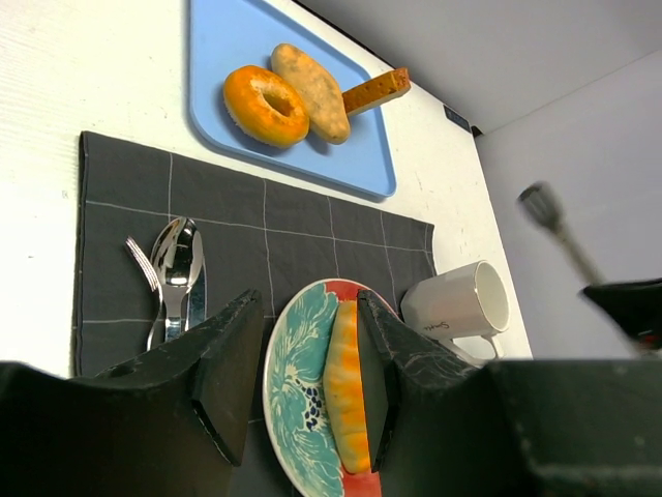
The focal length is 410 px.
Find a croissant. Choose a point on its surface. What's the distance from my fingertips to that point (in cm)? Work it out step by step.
Where the fingertips would meet: pixel (308, 298), depth ≈ 14.9 cm
Croissant: pixel (341, 380), depth ≈ 36.8 cm
Forward = object depth - fingertip depth = 36.8 - 14.9 = 21.9 cm
Right of the fingertips ≈ 2.2 cm
Down from the fingertips ≈ 9.9 cm
Straight-line distance = √(forward² + right² + down²) = √(21.9² + 2.2² + 9.9²) = 24.1 cm
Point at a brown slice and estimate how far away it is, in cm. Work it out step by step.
Position in the image: (391, 85)
Edges: (344, 106), (408, 78)
Apparent size = √((408 - 344)² + (106 - 78)²) = 70 px
Actual size ≈ 8.0 cm
Distance from the camera = focal length · actual size / apparent size = 410 · 8.0 / 70 = 46.9 cm
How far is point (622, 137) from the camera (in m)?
0.750
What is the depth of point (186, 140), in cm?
37.3
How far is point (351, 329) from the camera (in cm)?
39.7
